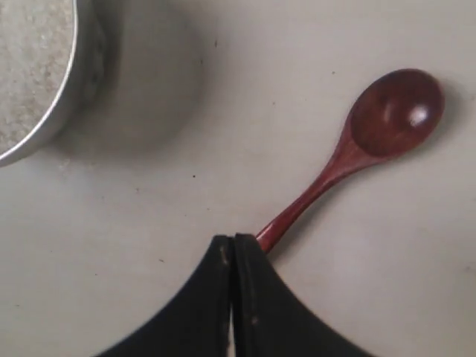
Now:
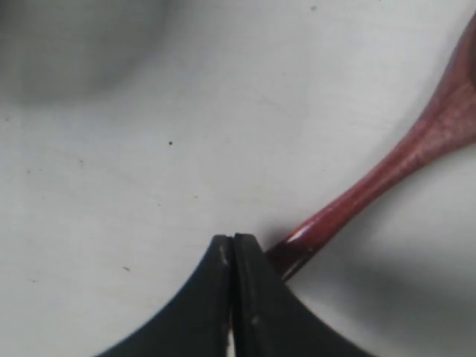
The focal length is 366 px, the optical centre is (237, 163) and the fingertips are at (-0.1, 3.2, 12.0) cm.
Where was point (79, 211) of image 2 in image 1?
[135, 222]
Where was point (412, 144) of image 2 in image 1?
[327, 173]
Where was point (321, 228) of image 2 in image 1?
[281, 223]
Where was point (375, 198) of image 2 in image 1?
[310, 204]
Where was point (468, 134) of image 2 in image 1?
[355, 166]
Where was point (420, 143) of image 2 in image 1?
[331, 172]
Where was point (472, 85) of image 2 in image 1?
[354, 141]
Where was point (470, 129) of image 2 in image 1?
[355, 164]
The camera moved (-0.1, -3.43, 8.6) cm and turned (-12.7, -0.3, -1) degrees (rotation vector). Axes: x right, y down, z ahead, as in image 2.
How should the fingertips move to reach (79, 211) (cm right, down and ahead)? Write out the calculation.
Same point in image 1: (135, 222)
Lens distortion: small
Without the rotation = (135, 222) rotated by (12.7, 0.3, 1) degrees = (138, 139)
Disparity in y = 139 - 211 = -72 px
Pixels from centre = 139 - 163 = -24 px
Depth = (focal length × move down - pixels from centre × move ahead) / disparity = (366 × (-3.43) - (-24) × 8.6) / (-72) = (-1255.38 - (-206.4)) / (-72) = -1048.98 / (-72) = 14.6 cm
Right of the camera = (x - centre x) × depth / focal length = (79 - 237) × 14.6 / 366 = -6.3 cm
Down from the camera = (y - centre y) × depth / focal length = (211 - 163) × 14.6 / 366 = 1.9 cm
From the fingertips = (right, down, depth) - fingertips = (-6.3, 1.9, 14.6) - (-0.1, 3.2, 12.0) = (-6.2, -1.3, 2.6) cm
Between the fingers? no
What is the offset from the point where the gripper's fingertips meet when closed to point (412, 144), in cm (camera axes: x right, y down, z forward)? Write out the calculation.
Same point in image 1: (327, 173)
Lens distortion: small
Without the rotation = (327, 173) rotated by (12.7, 0.3, 1) degrees = (331, 93)
Disparity in x = 331 - 412 = -81 px
Pixels from centre = 331 - 237 = 94 px
Depth = (focal length × move right - pixels from centre × move ahead) / disparity = (366 × (-0.1) - 94 × 8.6) / (-81) = (-36.6 - 808.4) / (-81) = -845 / (-81) = 10.4 cm
Right of the camera = (x - centre x) × depth / focal length = (412 - 237) × 10.4 / 366 = 5.0 cm
Down from the camera = (y - centre y) × depth / focal length = (144 - 163) × 10.4 / 366 = -0.5 cm
From the fingertips = (right, down, depth) - fingertips = (5.0, -0.5, 10.4) - (-0.1, 3.2, 12.0) = (5.1, -3.7, -1.6) cm
Between the fingers? no
